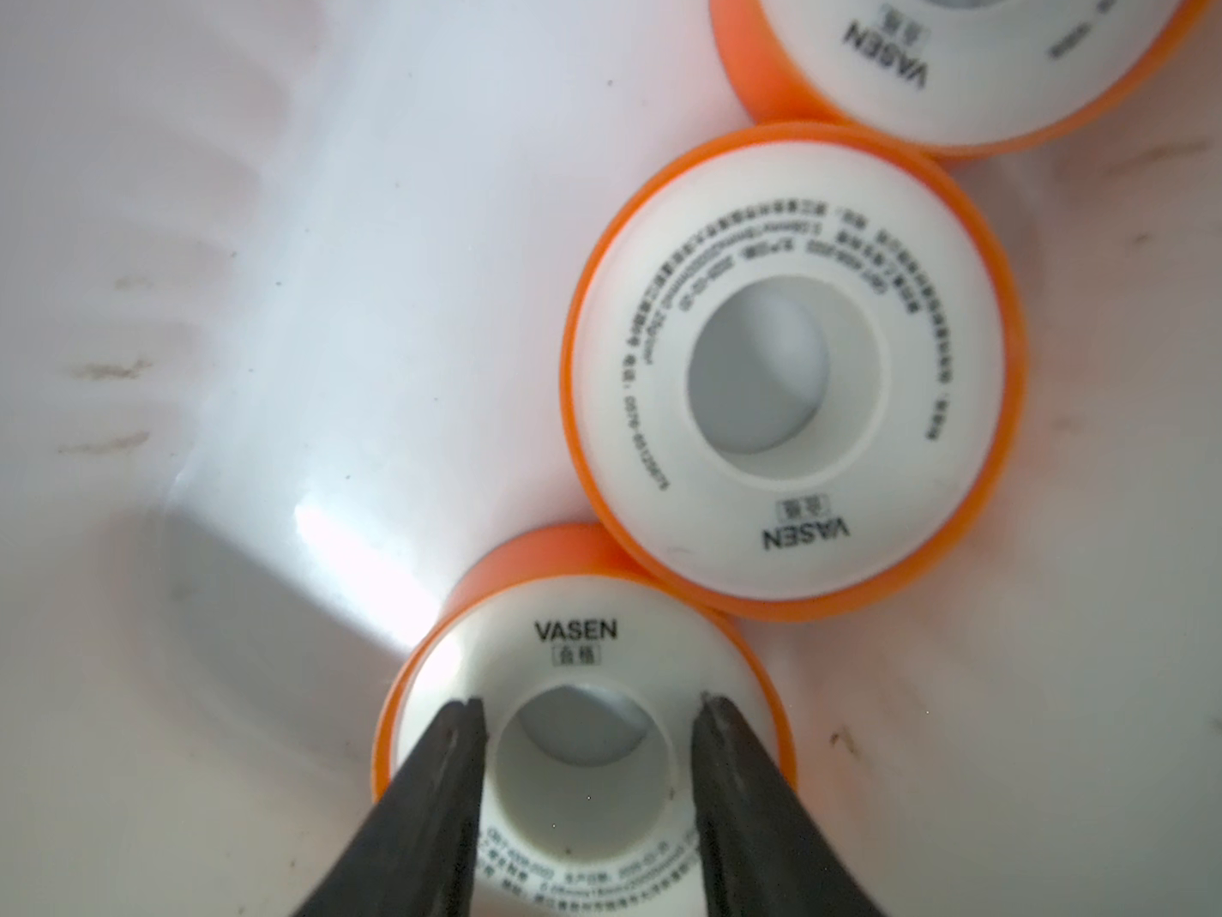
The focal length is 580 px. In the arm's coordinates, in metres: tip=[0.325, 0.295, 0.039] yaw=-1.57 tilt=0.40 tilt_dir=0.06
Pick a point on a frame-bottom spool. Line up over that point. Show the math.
Frame-bottom spool: at (582, 600)
Where the gripper would land: (592, 647)
Gap right in the image: about -0.001 m
Gap up in the image: about 0.020 m
Image right, in the arm's axes = (cos(yaw), sin(yaw)) = (cos(-1.57), sin(-1.57)) = (0.001, -1.000)
Image up, in the arm's axes = (-sin(yaw), cos(yaw)) = (1.000, 0.001)
Move = gap right * image right + gap up * image up = -0.001 * (0.001, -1.000) + 0.020 * (1.000, 0.001) = (0.020, 0.001) m
New position = tip + move = (0.325, 0.295) + (0.020, 0.001) = (0.345, 0.296) m
Distance to move = sqrt(0.020^2 + 0.001^2) = 0.02002 m
Lined up before the move (within 0.02 m)? 0.02002 >= 0.02, so no
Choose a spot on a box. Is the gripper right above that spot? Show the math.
Box: at (47, 244)
Where the gripper would land: (592, 647)
Gap right in the image: about -0.084 m
Gap up in the image: about 0.072 m
Image right, in the arm's axes = (cos(yaw), sin(yaw)) = (cos(-1.57), sin(-1.57)) = (0.001, -1.000)
Image up, in the arm's axes = (-sin(yaw), cos(yaw)) = (1.000, 0.001)
Move = gap right * image right + gap up * image up = -0.084 * (0.001, -1.000) + 0.072 * (1.000, 0.001) = (0.072, 0.084) m
New position = tip + move = (0.325, 0.295) + (0.072, 0.084) = (0.397, 0.379) m
Distance to move = sqrt(0.072^2 + 0.084^2) = 0.111 m
Lined up (within 0.02 m)? 0.111 >= 0.02, so no
